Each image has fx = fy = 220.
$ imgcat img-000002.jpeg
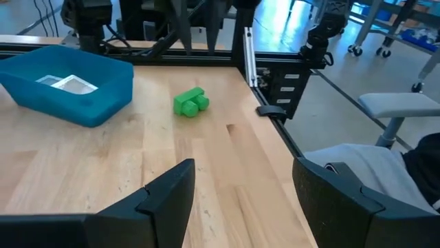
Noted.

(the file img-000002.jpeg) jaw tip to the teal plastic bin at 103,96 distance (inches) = 12.2
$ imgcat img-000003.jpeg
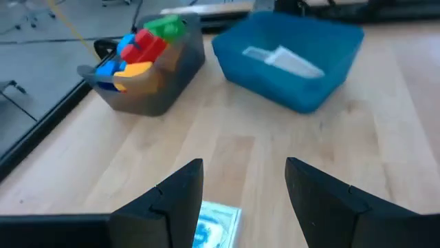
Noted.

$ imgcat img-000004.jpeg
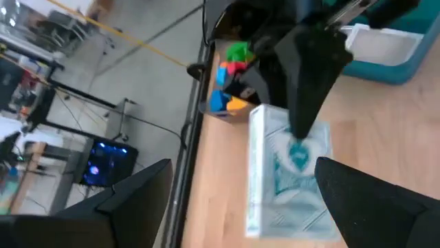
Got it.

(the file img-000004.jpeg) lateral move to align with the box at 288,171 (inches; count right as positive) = 1.4
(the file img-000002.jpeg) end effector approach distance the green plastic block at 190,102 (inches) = 11.5
